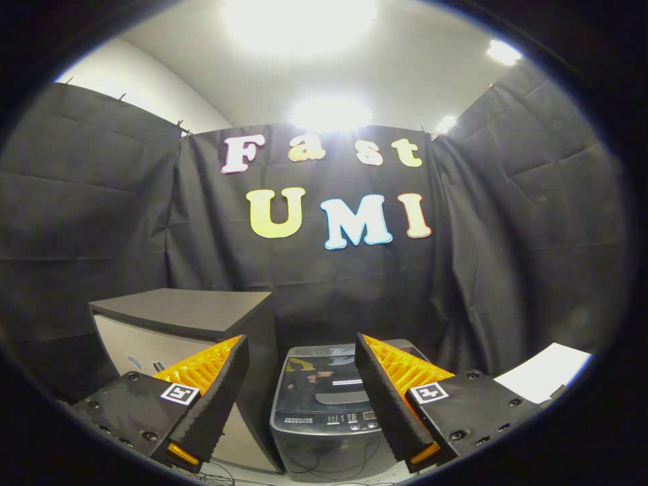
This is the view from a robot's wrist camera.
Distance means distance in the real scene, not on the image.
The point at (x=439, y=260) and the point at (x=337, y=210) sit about 68.4 centimetres from each other.
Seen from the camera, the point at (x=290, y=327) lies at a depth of 99.9 centimetres.
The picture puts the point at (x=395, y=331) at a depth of 105.7 centimetres.
